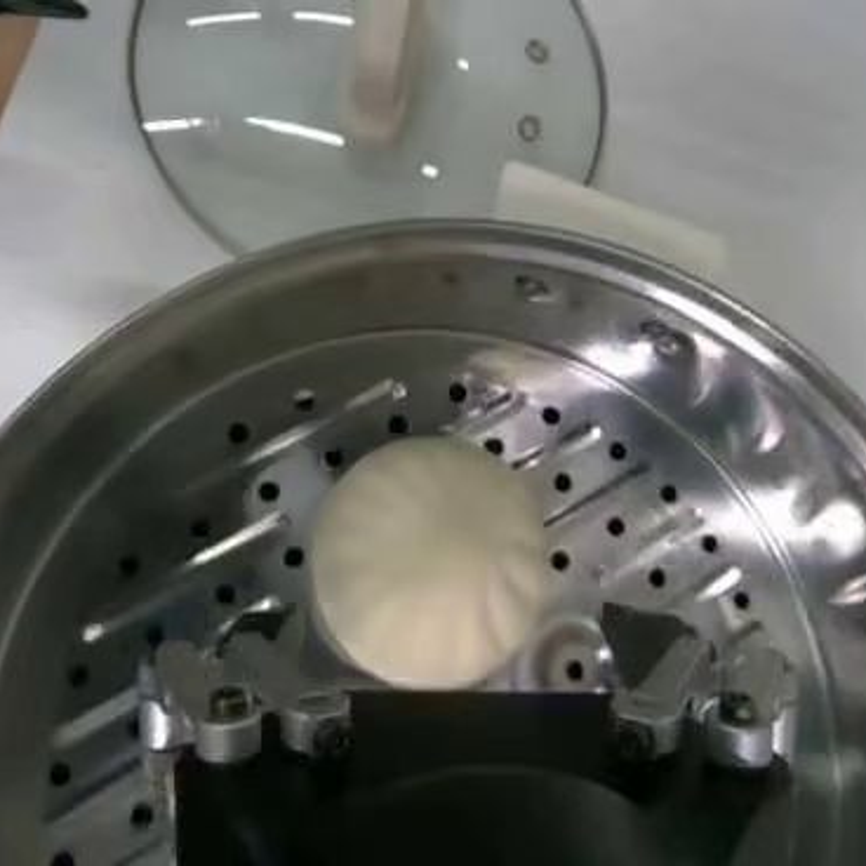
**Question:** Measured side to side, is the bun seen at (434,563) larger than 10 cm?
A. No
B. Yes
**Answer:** A

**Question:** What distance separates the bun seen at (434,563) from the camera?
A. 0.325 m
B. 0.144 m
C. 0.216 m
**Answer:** C

